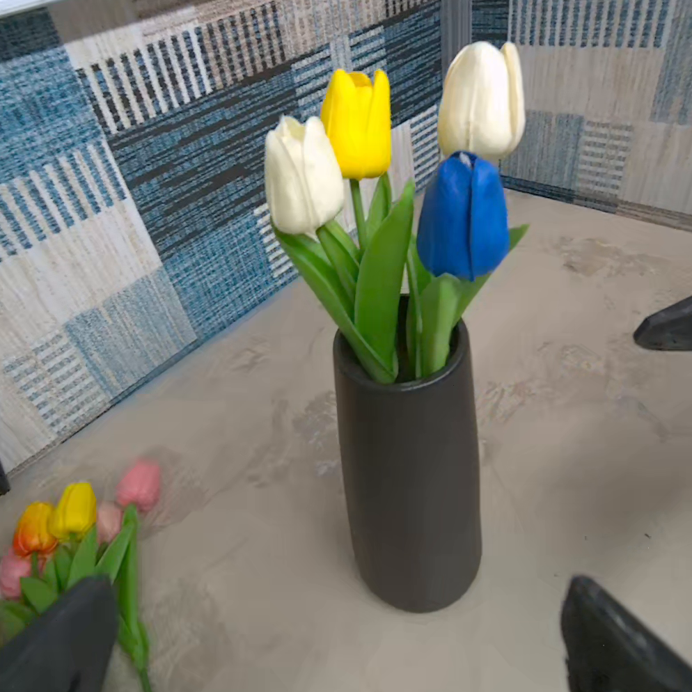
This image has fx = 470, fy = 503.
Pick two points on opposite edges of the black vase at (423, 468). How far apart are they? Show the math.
True span ≈ 7.7 cm
Edges: (343, 475), (478, 464)
Apparent span = sqrt((478 - 343)^2 + (475 - 464)^2) = 135 px
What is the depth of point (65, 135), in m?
0.460
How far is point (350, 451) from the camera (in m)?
0.260
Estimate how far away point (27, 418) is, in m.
0.526
